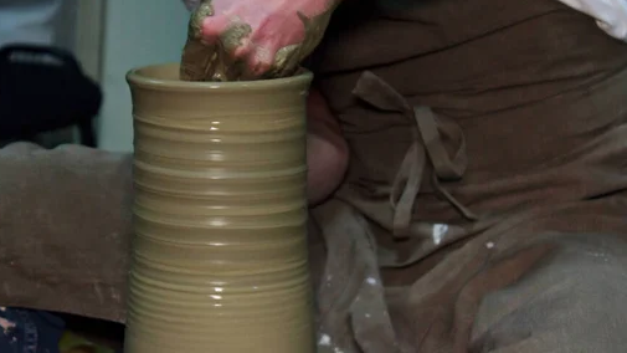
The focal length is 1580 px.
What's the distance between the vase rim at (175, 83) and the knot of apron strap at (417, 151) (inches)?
14.8 in
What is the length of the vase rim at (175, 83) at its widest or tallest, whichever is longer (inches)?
6.3 in
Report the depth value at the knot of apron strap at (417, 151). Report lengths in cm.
163.9 cm
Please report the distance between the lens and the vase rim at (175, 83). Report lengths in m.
1.353 m
